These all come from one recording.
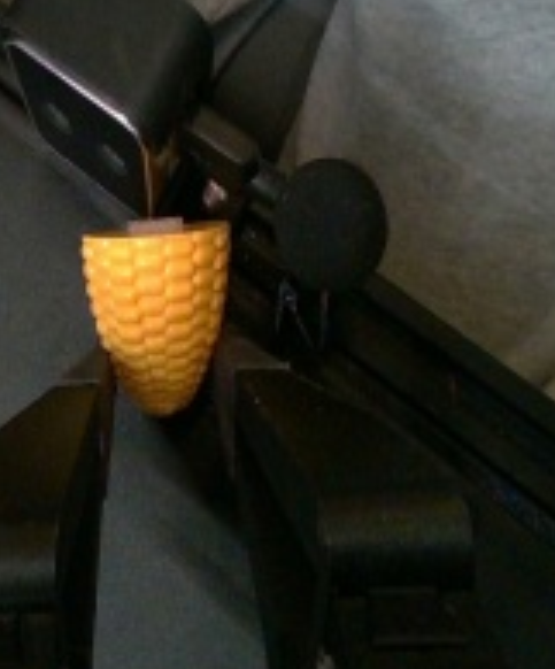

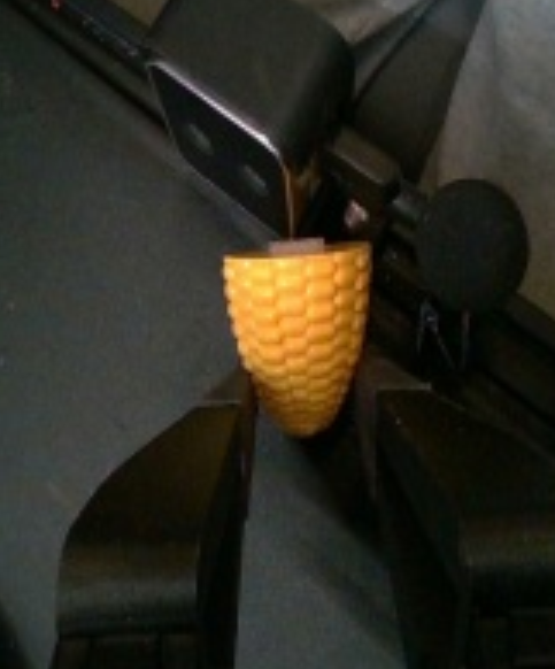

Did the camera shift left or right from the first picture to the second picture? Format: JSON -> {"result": "left"}
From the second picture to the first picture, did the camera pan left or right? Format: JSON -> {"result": "right"}
